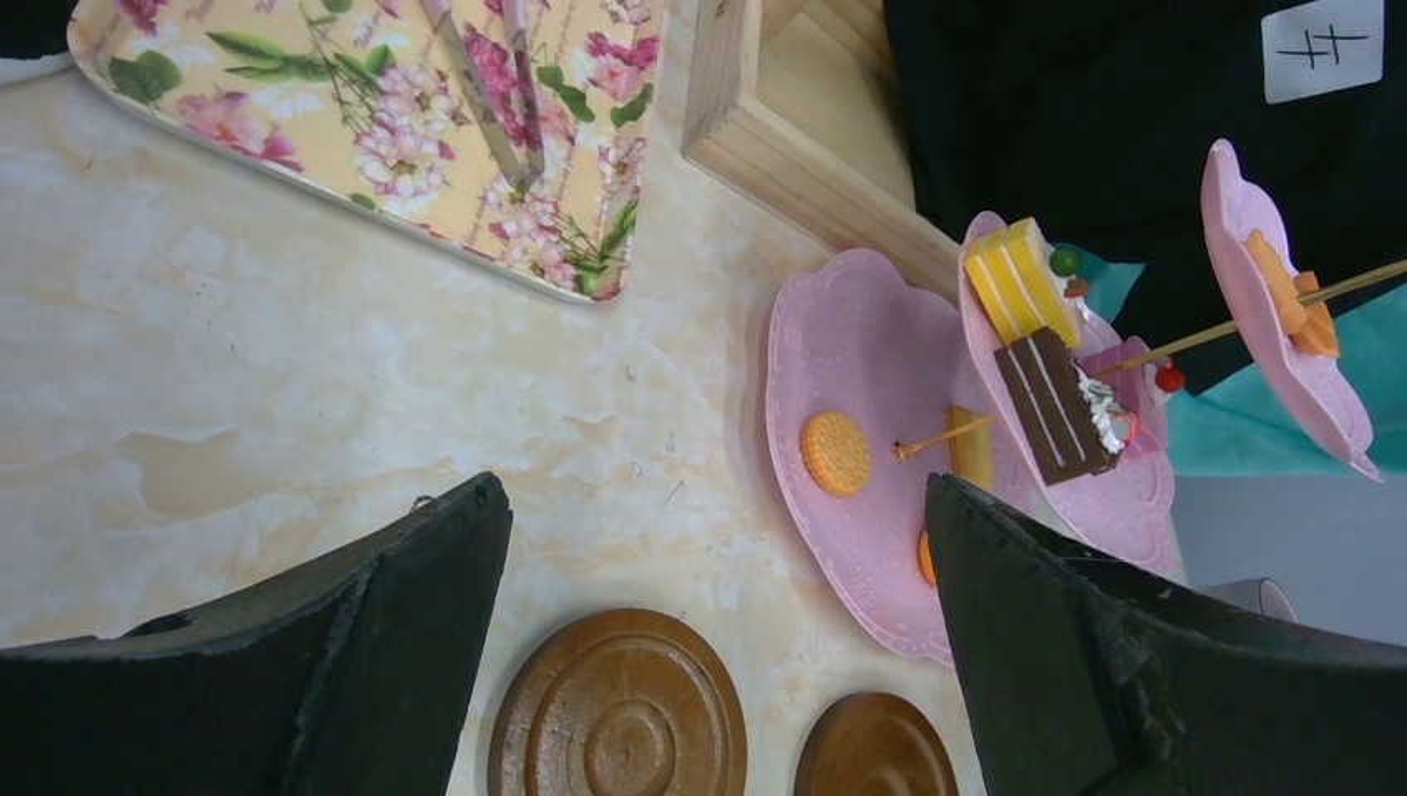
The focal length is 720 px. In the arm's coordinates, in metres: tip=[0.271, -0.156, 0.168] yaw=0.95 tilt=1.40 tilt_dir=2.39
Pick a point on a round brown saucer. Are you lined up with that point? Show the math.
Round brown saucer: at (618, 725)
Where the gripper would land if lowered straight down: (451, 610)
Gap right in the picture ≈ 0.070 m
Gap up in the picture ≈ -0.036 m
Picture right, in the arm's axes = (cos(yaw), sin(yaw)) = (cos(0.95), sin(0.95)) = (0.582, 0.813)
Picture up, in the arm's axes = (-sin(yaw), cos(yaw)) = (-0.813, 0.582)
Move = gap right × picture right + gap up × picture up = 0.070 × (0.582, 0.813) + (-0.036) × (-0.813, 0.582) = (0.070, 0.036) m
New position = tip + move = (0.271, -0.156) + (0.070, 0.036) = (0.341, -0.120) m
Distance to move = √(0.070² + 0.036²) = 0.079 m
Lined up (within 0.02 m)? 0.079 ≥ 0.02, so no
